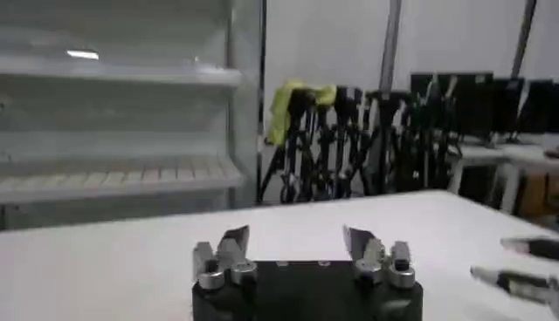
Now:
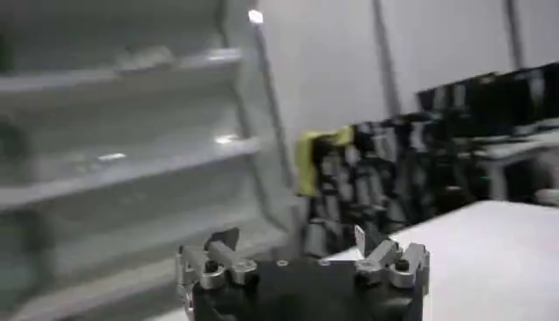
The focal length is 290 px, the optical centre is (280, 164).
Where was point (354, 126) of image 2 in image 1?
[338, 89]
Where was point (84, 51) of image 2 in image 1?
out of view
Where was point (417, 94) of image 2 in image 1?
[411, 75]
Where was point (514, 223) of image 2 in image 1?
[457, 215]
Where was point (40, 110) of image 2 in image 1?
out of view
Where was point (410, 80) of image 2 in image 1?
[409, 59]
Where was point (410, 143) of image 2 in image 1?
[392, 121]
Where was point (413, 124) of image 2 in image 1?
[400, 103]
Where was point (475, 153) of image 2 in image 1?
[448, 147]
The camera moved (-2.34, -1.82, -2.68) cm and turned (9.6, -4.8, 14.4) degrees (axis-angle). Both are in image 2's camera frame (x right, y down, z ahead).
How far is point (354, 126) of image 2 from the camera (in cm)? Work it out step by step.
Match in image 1: (338, 89)
Lens distortion: small
Without the rotation = (338, 89) rotated by (-9.6, 4.8, -14.4) degrees = (347, 123)
Shift in x = 347 - 354 = -7 px, too small to triangulate
Depth ≈ 137.1 cm
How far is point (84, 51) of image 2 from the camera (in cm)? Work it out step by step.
Match in image 1: out of view, so can't triangulate
Depth ≈ 126.0 cm
